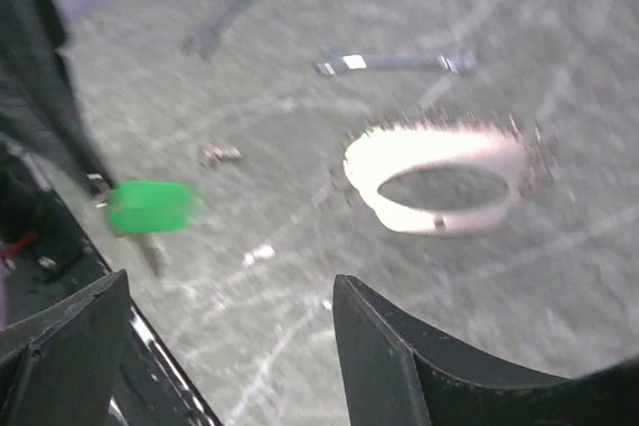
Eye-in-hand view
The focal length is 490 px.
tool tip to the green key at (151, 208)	6.3 cm
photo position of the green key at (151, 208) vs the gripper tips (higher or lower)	higher
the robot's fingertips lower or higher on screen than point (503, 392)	higher
